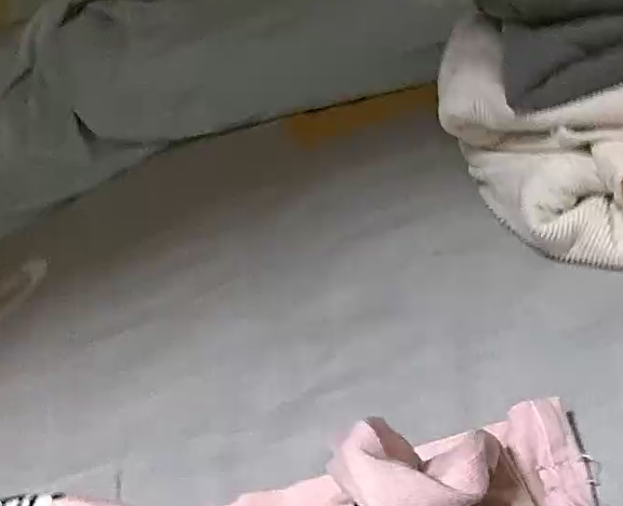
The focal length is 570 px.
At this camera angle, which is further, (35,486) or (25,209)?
(25,209)

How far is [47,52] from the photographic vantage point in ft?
1.773

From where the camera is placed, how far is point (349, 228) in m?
0.263

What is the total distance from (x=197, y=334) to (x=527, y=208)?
0.142 meters

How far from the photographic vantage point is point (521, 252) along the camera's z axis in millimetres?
204

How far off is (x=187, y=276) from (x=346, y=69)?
18.6 cm

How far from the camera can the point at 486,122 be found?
213mm

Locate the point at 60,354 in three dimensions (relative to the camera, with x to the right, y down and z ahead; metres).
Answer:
(-0.133, 0.048, 0.278)

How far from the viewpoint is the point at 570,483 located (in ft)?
0.390

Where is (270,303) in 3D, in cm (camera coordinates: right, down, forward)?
(-1.7, 2.1, 23.8)

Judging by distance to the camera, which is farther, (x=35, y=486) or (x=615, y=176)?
(x=35, y=486)

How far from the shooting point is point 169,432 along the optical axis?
19.5 centimetres

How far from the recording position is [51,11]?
1.816ft

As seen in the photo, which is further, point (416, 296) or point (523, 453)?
point (416, 296)

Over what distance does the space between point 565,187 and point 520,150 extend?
0.029m

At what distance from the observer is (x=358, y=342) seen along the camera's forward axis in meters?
0.200

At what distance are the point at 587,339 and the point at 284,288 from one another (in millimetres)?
128

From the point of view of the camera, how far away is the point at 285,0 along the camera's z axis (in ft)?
1.353

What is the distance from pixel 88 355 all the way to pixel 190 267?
0.069 meters

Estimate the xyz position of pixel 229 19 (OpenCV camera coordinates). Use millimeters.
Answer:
(-69, -184, 422)

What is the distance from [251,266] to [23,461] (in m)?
0.140

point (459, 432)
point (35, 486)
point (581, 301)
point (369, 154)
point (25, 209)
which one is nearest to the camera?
point (459, 432)

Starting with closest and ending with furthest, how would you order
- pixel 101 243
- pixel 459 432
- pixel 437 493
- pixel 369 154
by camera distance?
pixel 437 493 → pixel 459 432 → pixel 369 154 → pixel 101 243
